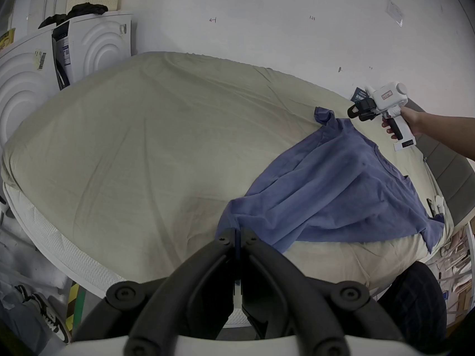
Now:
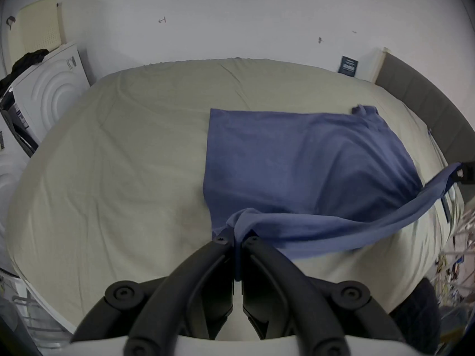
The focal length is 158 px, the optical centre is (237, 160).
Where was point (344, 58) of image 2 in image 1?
[358, 90]
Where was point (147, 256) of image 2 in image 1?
[187, 153]
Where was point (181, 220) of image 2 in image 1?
[224, 137]
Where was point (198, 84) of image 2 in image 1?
[237, 74]
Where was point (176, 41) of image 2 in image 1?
[219, 41]
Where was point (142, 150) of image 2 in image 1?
[194, 96]
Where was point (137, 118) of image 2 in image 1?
[188, 80]
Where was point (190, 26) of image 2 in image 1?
[234, 32]
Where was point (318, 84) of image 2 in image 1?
[331, 100]
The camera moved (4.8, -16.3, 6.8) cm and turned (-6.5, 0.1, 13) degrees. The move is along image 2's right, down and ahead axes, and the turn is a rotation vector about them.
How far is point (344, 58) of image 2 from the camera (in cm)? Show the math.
In image 1: (358, 90)
Lens distortion: too large to triangulate
Estimated depth ≈ 82.9 cm
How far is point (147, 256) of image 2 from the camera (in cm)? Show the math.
In image 1: (187, 153)
Lens distortion: too large to triangulate
Estimated depth ≈ 18.2 cm
